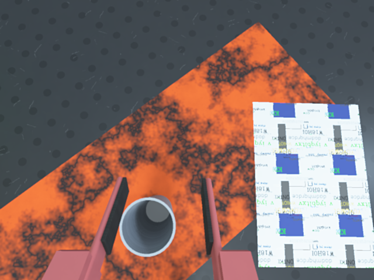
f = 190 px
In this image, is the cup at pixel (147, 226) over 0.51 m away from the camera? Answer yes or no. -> no
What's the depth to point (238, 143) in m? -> 0.361
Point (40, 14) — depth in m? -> 0.393
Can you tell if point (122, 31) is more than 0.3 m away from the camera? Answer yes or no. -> yes
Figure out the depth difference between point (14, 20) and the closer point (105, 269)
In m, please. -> 0.067
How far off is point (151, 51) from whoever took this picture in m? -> 0.386
